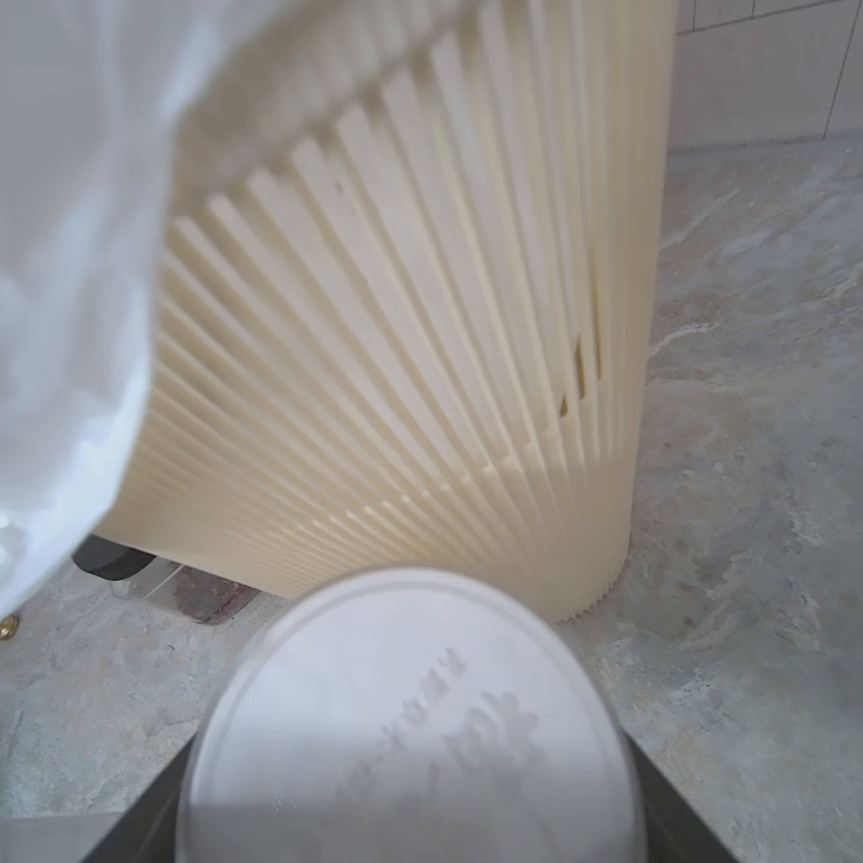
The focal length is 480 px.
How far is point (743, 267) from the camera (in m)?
0.345
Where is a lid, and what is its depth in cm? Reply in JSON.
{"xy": [408, 729], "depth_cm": 7.0}
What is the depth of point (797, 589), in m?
0.249
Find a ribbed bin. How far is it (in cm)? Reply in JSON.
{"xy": [403, 310], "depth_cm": 7.4}
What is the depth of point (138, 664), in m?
0.411
